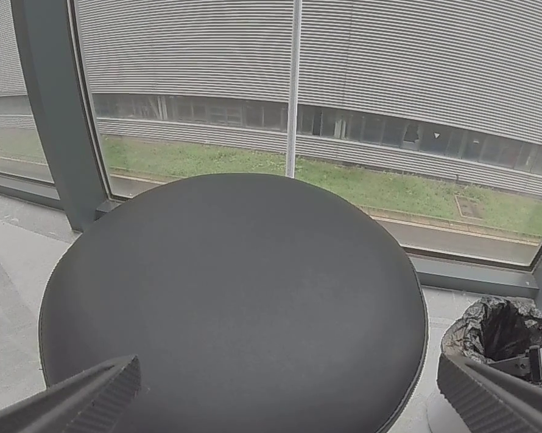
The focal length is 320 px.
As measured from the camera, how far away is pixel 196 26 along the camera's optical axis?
676mm

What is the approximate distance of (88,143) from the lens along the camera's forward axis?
92.2 cm

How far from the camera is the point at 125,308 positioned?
203 millimetres

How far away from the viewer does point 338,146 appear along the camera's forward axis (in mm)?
757

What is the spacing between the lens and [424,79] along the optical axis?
2.003ft

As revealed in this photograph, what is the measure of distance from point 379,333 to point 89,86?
3.333 feet

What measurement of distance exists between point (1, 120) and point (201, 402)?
1483mm

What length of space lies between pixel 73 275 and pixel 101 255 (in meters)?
0.03

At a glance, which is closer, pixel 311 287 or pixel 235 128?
pixel 311 287

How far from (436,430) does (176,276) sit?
0.56 m

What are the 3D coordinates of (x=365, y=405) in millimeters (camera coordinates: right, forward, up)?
(52, 156, -106)

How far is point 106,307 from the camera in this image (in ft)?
0.66

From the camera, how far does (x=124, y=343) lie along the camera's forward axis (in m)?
0.18

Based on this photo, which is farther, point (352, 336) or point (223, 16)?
point (223, 16)

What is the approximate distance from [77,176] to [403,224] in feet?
3.28

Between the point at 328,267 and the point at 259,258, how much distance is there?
2.14 inches

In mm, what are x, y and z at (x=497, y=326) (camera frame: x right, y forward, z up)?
(387, 453, -193)

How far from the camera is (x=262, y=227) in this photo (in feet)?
0.90

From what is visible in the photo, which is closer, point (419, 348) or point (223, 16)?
point (419, 348)

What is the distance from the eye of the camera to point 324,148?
771 millimetres

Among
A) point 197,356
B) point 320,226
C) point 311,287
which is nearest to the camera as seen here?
point 197,356

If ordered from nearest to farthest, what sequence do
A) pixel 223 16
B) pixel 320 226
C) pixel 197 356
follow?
pixel 197 356 → pixel 320 226 → pixel 223 16

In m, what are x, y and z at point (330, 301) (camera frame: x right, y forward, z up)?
(0.041, 0.213, -0.060)
